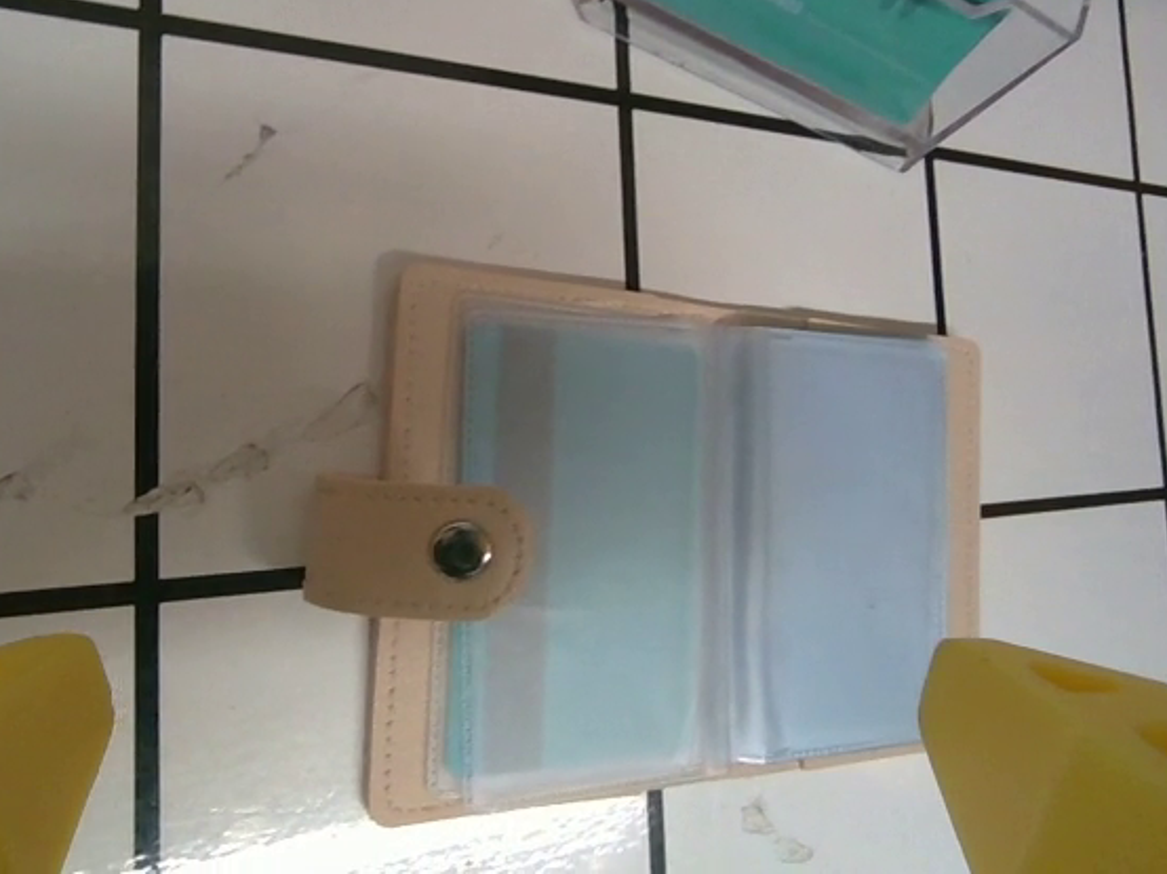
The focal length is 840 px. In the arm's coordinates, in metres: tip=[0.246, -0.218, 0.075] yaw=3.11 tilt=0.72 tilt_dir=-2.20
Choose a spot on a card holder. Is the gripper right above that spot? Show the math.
Card holder: at (677, 559)
Spot straight below the gripper: (393, 617)
Error right in the picture: about 0.067 m
Error up in the picture: about 0.005 m
Picture right, in the arm's axes = (cos(yaw), sin(yaw)) = (cos(3.11), sin(3.11)) = (-1.000, 0.032)
Picture up, in the arm's axes = (-sin(yaw), cos(yaw)) = (-0.032, -1.000)
Move = error right * picture right + error up * picture up = 0.067 * (-1.000, 0.032) + 0.005 * (-0.032, -1.000) = (-0.067, -0.003) m
Goal = tip + move = (0.246, -0.218) + (-0.067, -0.003) = (0.179, -0.221) m
Distance to move = sqrt((-0.067)^2 + (-0.003)^2) = 0.067 m
Lined up (within 0.02 m)? 0.067 >= 0.02, so no
